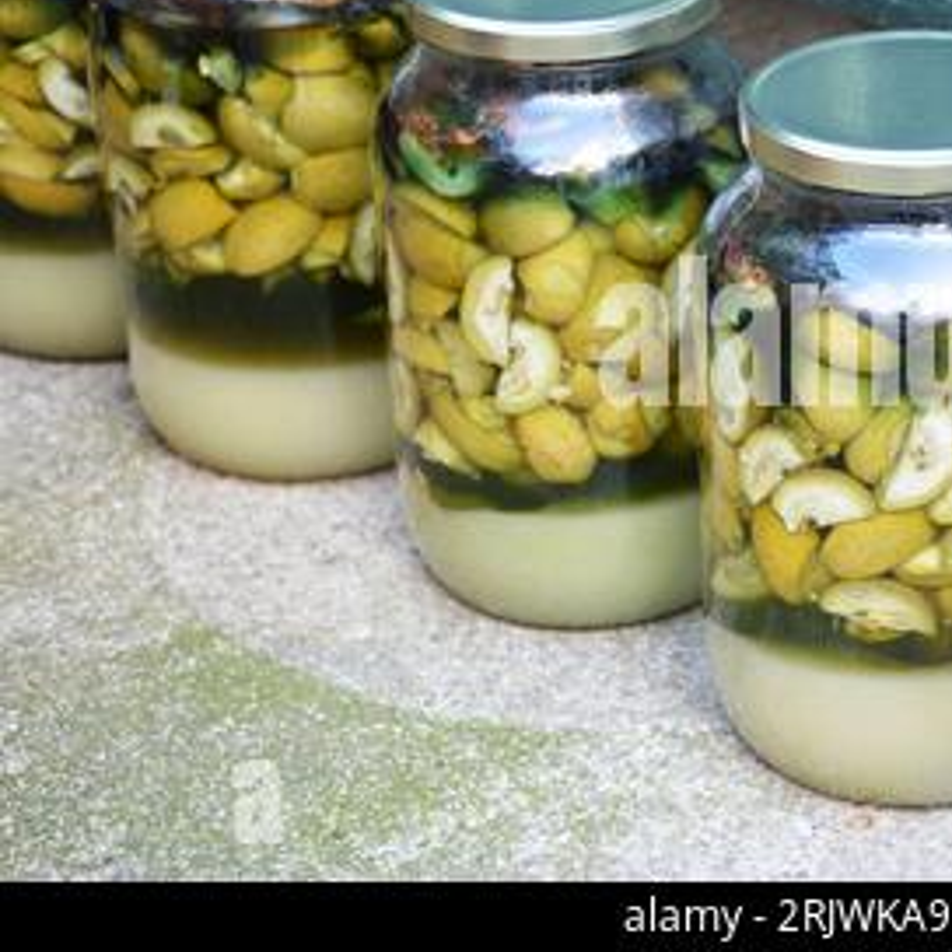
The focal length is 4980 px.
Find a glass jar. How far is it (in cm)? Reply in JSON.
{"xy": [908, 411], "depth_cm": 146.9}
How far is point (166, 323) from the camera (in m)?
1.74
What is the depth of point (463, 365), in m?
1.60
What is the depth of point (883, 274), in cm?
146.6
